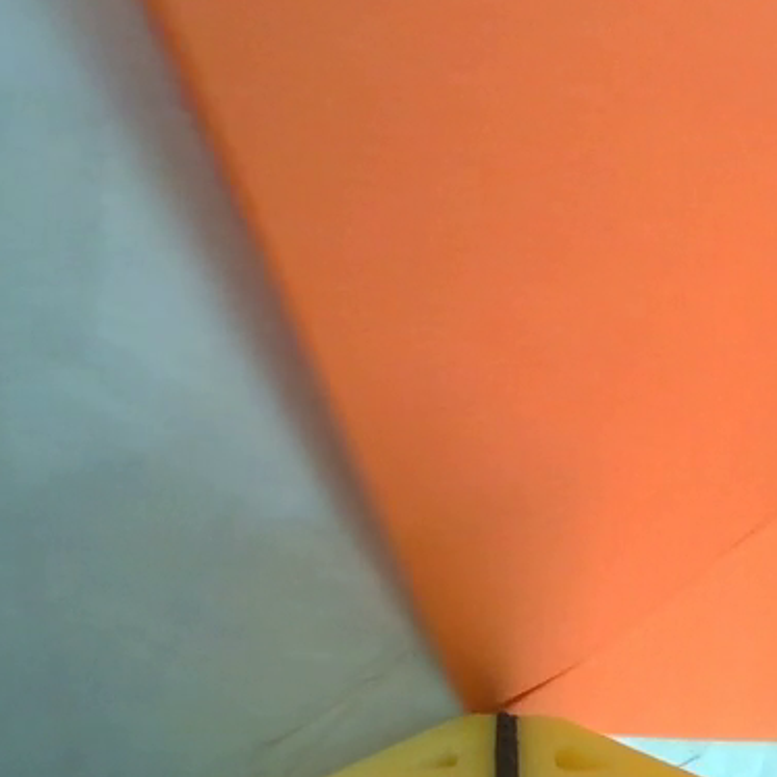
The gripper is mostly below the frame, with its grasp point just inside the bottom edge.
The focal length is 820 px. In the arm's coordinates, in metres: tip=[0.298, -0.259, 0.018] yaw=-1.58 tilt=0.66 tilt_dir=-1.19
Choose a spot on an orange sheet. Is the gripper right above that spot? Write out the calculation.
Orange sheet: at (603, 217)
Spot straight below the gripper: (497, 753)
Error right in the picture: about 0.012 m
Error up in the picture: about 0.060 m
Picture right, in the arm's axes = (cos(yaw), sin(yaw)) = (cos(-1.58), sin(-1.58)) = (-0.009, -1.000)
Picture up, in the arm's axes = (-sin(yaw), cos(yaw)) = (1.000, -0.009)
Move = error right * picture right + error up * picture up = 0.012 * (-0.009, -1.000) + 0.060 * (1.000, -0.009) = (0.060, -0.013) m
Goal = tip + move = (0.298, -0.259) + (0.060, -0.013) = (0.358, -0.272) m
Length of the move = sqrt(0.060^2 + (-0.013)^2) = 0.061 m
Lined up (within 0.02 m)? 0.061 >= 0.02, so no
